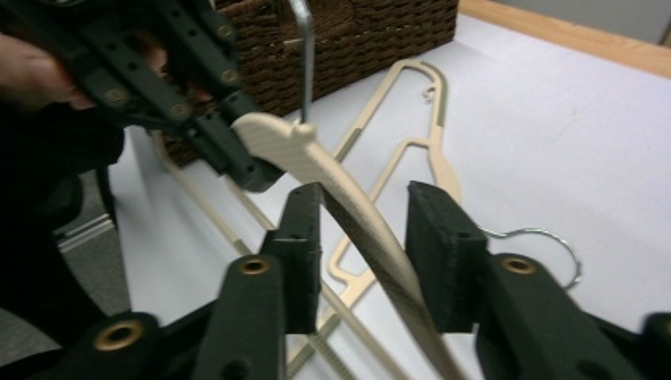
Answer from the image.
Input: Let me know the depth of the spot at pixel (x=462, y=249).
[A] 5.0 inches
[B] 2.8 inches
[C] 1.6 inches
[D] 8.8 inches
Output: [B]
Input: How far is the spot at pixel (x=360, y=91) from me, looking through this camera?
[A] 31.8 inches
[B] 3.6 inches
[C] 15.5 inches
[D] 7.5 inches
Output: [C]
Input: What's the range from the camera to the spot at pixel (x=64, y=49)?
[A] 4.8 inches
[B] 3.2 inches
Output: [A]
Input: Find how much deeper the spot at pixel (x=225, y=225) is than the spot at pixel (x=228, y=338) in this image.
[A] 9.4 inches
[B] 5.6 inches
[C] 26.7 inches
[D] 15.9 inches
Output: [A]
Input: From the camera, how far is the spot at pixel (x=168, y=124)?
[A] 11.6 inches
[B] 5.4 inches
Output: [B]
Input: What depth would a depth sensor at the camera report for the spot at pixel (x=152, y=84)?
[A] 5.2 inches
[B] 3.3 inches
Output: [A]
